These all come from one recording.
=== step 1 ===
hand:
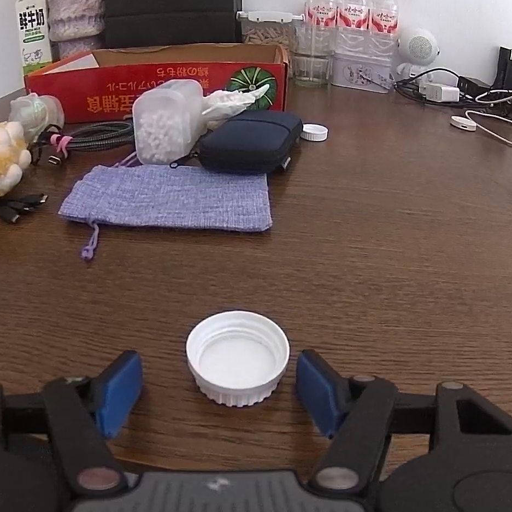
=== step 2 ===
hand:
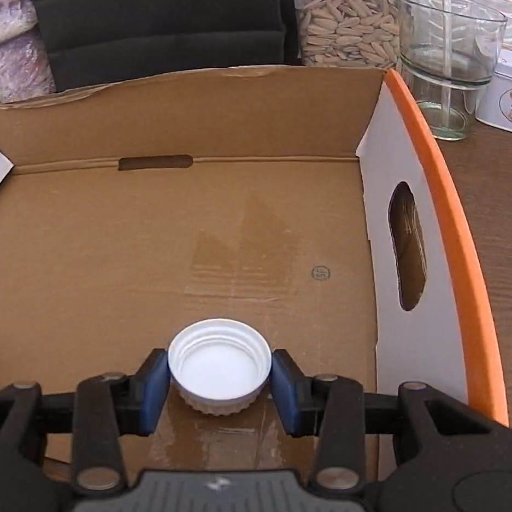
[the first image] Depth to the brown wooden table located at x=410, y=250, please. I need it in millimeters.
Approx. 242 mm
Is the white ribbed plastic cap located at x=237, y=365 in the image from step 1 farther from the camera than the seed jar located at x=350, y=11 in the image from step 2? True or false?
False
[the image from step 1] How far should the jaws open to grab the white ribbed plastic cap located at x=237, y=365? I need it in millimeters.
Approx. 40 mm
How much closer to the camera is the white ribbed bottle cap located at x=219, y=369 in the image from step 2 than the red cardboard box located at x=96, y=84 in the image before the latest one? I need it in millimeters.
262 mm
